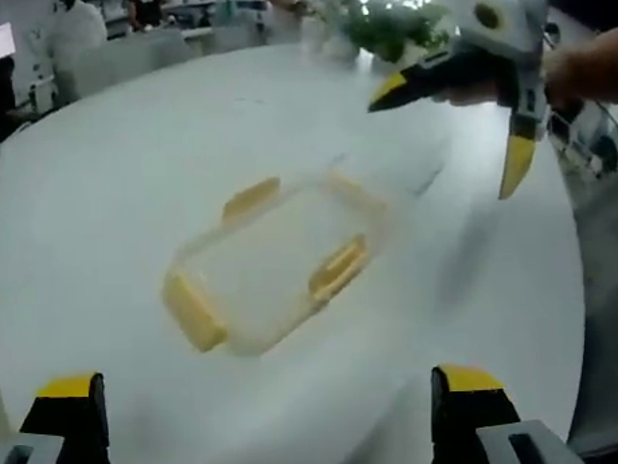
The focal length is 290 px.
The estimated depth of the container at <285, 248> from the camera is 23.1 cm.
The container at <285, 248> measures 11.0 cm across.
